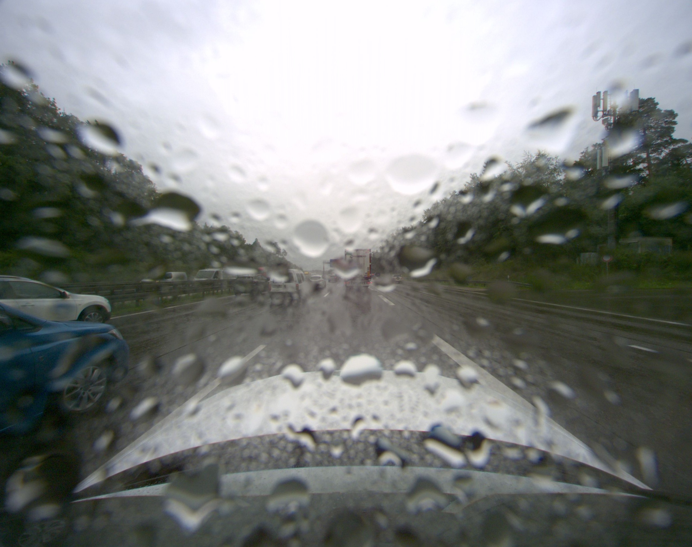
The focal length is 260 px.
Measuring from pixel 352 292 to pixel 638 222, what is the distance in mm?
34042

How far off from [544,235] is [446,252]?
31.0 metres

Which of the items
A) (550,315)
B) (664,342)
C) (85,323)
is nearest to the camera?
(85,323)

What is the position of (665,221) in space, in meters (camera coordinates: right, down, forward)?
(33.70, -5.29, 27.74)

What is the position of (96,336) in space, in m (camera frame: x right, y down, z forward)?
(-2.96, 0.74, 3.01)

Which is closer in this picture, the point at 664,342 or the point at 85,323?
the point at 85,323

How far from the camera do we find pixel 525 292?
77.7ft

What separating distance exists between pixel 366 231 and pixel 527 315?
17768 mm

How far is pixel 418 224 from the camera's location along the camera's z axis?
241 ft

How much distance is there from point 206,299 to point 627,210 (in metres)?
45.3

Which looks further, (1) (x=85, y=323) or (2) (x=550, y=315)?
(2) (x=550, y=315)

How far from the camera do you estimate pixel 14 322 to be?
228cm

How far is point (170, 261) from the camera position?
2756 inches

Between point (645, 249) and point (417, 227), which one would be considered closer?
point (645, 249)

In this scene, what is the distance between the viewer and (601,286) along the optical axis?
779 inches

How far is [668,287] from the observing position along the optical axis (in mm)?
17884

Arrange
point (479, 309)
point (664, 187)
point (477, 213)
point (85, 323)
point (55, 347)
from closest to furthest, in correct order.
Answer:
point (55, 347) → point (85, 323) → point (479, 309) → point (664, 187) → point (477, 213)

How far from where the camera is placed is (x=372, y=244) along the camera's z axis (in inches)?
1000

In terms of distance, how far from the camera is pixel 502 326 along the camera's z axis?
24.0ft

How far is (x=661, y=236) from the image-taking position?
2827cm

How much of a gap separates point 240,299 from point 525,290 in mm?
24156

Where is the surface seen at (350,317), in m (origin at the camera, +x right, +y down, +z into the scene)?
(-0.02, 4.44, 25.28)

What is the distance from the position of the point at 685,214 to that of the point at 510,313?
3493cm
